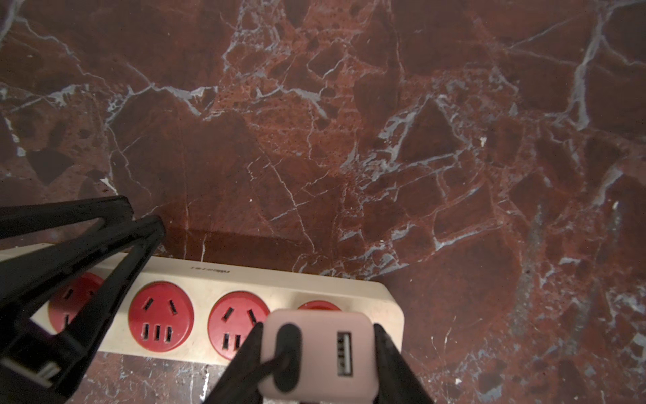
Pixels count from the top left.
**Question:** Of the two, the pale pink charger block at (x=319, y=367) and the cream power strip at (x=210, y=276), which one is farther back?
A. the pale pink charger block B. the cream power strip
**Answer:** B

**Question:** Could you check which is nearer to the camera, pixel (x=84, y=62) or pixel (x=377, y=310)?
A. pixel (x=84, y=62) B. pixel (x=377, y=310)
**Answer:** B

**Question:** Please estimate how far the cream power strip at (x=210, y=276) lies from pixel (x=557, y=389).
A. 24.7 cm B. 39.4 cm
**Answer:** A

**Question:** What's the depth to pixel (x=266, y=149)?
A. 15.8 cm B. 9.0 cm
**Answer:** A

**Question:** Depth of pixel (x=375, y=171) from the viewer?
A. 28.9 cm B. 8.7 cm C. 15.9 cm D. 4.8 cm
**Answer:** C

